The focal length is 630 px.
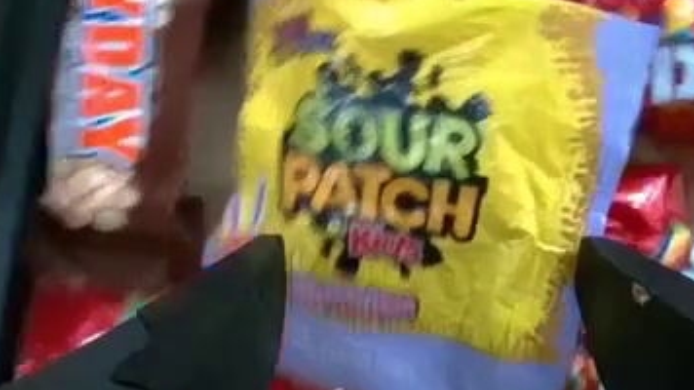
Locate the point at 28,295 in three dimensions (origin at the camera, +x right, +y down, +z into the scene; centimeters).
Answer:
(-6.7, 2.1, 13.8)

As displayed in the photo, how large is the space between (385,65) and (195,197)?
5.6cm

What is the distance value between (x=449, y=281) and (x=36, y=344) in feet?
0.30

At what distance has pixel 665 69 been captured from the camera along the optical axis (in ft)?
0.37

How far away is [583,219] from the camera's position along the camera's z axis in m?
0.10

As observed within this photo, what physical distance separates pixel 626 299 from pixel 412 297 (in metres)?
0.04

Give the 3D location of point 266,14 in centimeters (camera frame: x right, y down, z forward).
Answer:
(-1.6, -3.6, 12.4)

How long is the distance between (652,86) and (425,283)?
0.184ft

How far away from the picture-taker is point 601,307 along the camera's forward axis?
95 millimetres

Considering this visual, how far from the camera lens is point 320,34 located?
11.6 centimetres

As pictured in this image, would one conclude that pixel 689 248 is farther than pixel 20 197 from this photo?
No

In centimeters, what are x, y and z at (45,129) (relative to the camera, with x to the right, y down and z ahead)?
(-6.3, -1.4, 13.5)

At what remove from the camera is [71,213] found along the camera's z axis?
0.13 meters

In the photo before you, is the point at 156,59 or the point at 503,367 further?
the point at 156,59

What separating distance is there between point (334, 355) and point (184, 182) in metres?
0.05

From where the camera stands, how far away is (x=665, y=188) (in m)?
0.11

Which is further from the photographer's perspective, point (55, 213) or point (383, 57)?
point (55, 213)

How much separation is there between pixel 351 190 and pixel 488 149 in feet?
0.08

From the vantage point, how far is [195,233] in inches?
5.43

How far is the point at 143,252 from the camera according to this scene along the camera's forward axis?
135 millimetres

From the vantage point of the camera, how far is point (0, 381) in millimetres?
136
